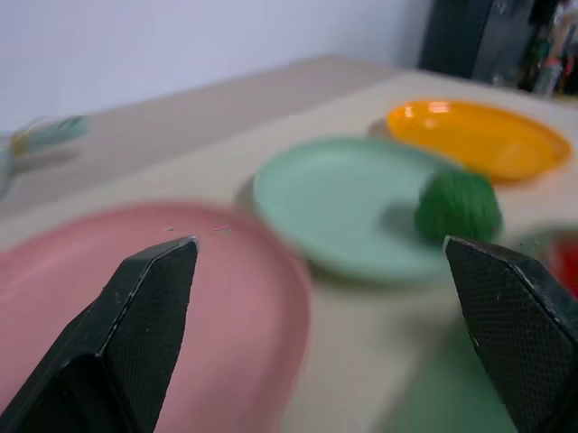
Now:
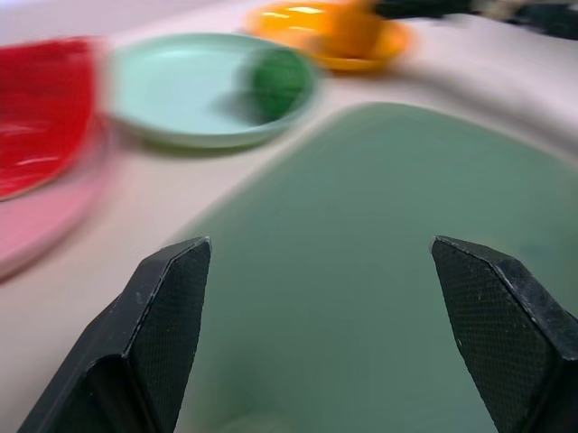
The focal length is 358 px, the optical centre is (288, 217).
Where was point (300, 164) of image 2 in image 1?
hidden
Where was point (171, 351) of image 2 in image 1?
on the gripper
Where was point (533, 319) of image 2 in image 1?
on the gripper
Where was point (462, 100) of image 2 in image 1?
out of view
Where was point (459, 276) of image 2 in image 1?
on the gripper
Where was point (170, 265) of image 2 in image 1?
on the gripper
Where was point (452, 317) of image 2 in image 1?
on the gripper
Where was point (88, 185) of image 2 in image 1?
[260, 321]
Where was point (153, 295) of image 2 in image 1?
on the gripper
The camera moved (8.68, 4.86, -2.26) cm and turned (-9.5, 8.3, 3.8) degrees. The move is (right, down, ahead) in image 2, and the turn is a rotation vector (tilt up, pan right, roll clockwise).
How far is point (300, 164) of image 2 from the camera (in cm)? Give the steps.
In image 1: hidden, so can't triangulate
Depth ≈ 26.4 cm
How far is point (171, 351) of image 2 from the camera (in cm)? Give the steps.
In image 1: it moves with the camera, so can't triangulate
Depth ≈ 7.0 cm
